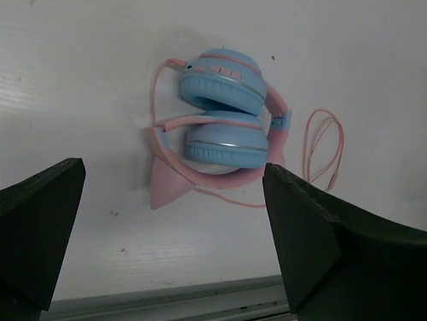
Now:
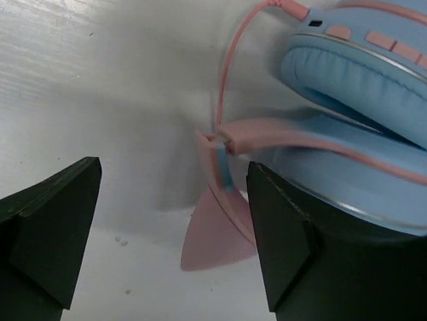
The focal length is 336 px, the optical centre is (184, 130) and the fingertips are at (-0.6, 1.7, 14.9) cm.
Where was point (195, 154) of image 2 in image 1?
[147, 147]
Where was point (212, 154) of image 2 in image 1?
[154, 132]
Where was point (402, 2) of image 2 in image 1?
[224, 52]
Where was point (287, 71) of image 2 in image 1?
[183, 92]
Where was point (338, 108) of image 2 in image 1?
[211, 106]
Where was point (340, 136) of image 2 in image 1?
[213, 115]
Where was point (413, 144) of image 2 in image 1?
[245, 109]
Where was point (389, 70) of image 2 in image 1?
[221, 80]
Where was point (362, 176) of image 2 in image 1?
[227, 129]
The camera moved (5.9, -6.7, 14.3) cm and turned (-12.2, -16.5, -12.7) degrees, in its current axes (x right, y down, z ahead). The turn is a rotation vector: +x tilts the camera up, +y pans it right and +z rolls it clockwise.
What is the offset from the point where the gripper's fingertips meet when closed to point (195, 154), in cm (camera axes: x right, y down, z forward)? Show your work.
Same point in image 1: (147, 147)
Lens distortion: small
Corrected for the turn = (147, 147) rotated by (12.2, 16.5, 12.7) degrees = (250, 77)
Parallax in y = 77 - 154 = -77 px
Pixels from centre = 77 - 130 = -53 px
Depth = (focal length * move down - pixels from centre * move ahead) / parallax = (336 * (-6.7) - (-53) * 14.3) / (-77) = (-2251.2 - (-757.9)) / (-77) = -1493.3 / (-77) = 19.4 cm
Right of the camera = (x - centre x) * depth / focal length = (195 - 184) * 19.4 / 336 = 0.6 cm
Down from the camera = (y - centre y) * depth / focal length = (154 - 130) * 19.4 / 336 = 1.4 cm
Offset = (right, down, depth) - fingertips = (0.6, 1.4, 19.4) - (-0.6, 1.7, 14.9) = (1.2, -0.3, 4.5) cm
Between the fingers? no
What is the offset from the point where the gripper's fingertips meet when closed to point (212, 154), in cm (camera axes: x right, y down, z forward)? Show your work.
Same point in image 1: (154, 132)
Lens distortion: small
Corrected for the turn = (154, 132) rotated by (12.2, 16.5, 12.7) degrees = (260, 63)
Parallax in y = 63 - 154 = -91 px
Pixels from centre = 63 - 130 = -67 px
Depth = (focal length * move down - pixels from centre * move ahead) / parallax = (336 * (-6.7) - (-67) * 14.3) / (-91) = (-2251.2 - (-958.1)) / (-91) = -1293.1 / (-91) = 14.2 cm
Right of the camera = (x - centre x) * depth / focal length = (212 - 184) * 14.2 / 336 = 1.2 cm
Down from the camera = (y - centre y) * depth / focal length = (154 - 130) * 14.2 / 336 = 1.0 cm
Offset = (right, down, depth) - fingertips = (1.2, 1.0, 14.2) - (-0.6, 1.7, 14.9) = (1.8, -0.7, -0.7) cm
Between the fingers? yes
